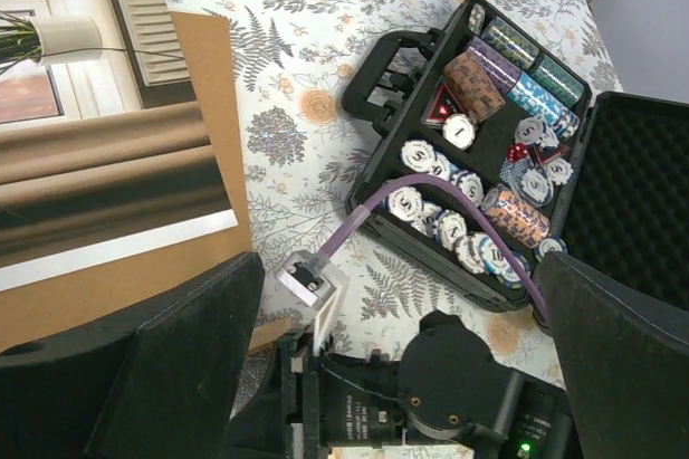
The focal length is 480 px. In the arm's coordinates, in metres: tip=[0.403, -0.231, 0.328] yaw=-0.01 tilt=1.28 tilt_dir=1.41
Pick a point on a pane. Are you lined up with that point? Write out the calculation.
Pane: at (19, 98)
Spot straight below the gripper: (245, 335)
Gap right in the picture ≈ -0.201 m
Gap up in the picture ≈ 0.175 m
Picture right, in the arm's axes = (cos(yaw), sin(yaw)) = (cos(-0.01), sin(-0.01)) = (1.000, -0.010)
Picture up, in the arm's axes = (-sin(yaw), cos(yaw)) = (0.010, 1.000)
Move = gap right × picture right + gap up × picture up = -0.201 × (1.000, -0.010) + 0.175 × (0.010, 1.000) = (-0.199, 0.177) m
New position = tip + move = (0.403, -0.231) + (-0.199, 0.177) = (0.204, -0.054) m
Distance to move = √((-0.199)² + 0.177²) = 0.266 m
Lined up (within 0.02 m)? 0.266 ≥ 0.02, so no
